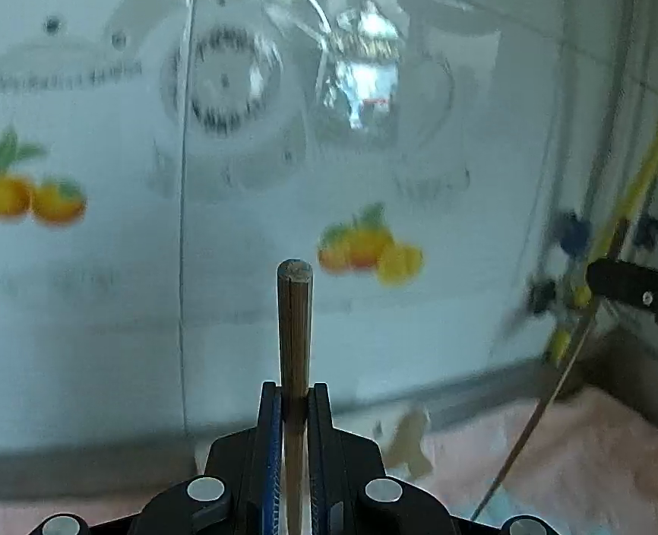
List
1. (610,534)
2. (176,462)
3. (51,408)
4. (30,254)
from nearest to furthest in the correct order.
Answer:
(30,254) → (51,408) → (176,462) → (610,534)

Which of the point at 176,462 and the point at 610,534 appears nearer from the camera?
the point at 176,462

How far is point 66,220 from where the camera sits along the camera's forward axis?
251mm

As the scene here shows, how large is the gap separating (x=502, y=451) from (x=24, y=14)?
622 millimetres

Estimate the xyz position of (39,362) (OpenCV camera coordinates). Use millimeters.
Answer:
(-201, 66, 277)

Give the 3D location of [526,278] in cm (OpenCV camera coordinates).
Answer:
(21.0, 1.1, 46.7)

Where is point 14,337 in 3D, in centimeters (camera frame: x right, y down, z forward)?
(-21.1, 4.6, 26.1)

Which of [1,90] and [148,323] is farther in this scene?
[148,323]

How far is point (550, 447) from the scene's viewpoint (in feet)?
1.72

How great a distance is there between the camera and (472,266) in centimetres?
42.0

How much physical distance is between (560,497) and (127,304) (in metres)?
0.51

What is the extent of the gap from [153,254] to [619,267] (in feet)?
0.88

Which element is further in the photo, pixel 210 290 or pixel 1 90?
pixel 210 290

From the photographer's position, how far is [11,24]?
19.0 cm

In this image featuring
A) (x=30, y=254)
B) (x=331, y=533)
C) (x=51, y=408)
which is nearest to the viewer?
(x=331, y=533)

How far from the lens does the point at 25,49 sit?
200 millimetres

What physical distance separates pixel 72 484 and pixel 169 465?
82 mm

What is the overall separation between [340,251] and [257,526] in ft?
0.94

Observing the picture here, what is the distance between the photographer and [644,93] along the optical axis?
0.45m

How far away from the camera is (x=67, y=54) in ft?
0.70

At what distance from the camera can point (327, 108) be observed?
0.978 feet

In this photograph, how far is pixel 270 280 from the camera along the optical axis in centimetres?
33.3

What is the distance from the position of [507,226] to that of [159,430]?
358mm
